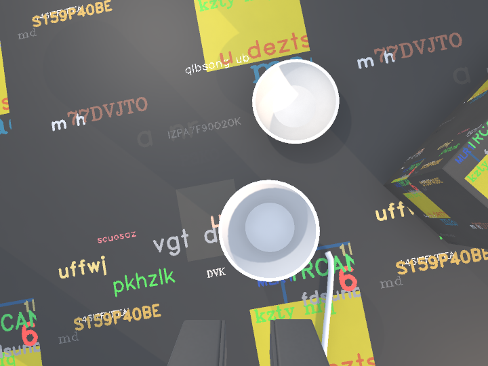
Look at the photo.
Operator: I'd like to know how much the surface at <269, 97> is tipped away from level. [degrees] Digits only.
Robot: 39
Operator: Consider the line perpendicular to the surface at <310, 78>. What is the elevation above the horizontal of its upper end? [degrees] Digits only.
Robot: 47
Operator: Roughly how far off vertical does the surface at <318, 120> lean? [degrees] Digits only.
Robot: 48
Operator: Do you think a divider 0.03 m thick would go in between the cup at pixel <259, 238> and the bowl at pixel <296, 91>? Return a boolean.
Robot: true
